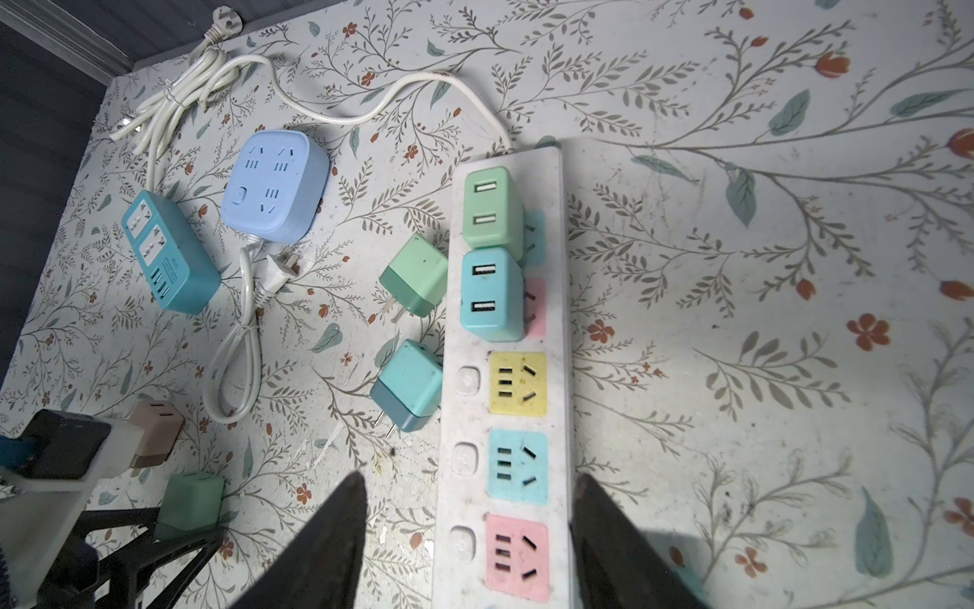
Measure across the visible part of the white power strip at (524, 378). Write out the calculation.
Actual size ≈ 7.7 cm
Endpoints: (444, 378), (570, 378)
Apparent size = 570 - 444 = 126 px
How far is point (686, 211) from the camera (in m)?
0.216
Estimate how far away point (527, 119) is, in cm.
27.1
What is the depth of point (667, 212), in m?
0.219
